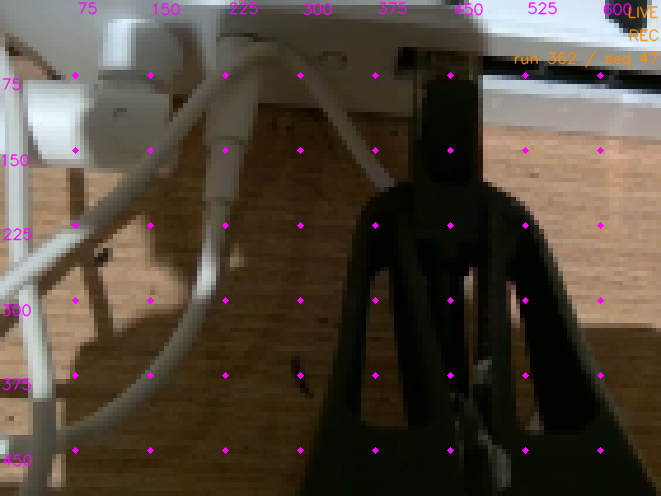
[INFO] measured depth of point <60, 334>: 13.1 cm.
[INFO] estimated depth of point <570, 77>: 12.9 cm.
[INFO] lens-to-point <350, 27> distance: 11.6 cm.
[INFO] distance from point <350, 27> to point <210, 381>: 6.5 cm.
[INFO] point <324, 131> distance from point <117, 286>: 4.9 cm.
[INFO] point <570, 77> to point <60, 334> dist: 10.2 cm.
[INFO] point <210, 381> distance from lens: 12.9 cm.
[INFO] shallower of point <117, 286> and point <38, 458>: Point <38, 458>.
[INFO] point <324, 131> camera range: 14.4 cm.
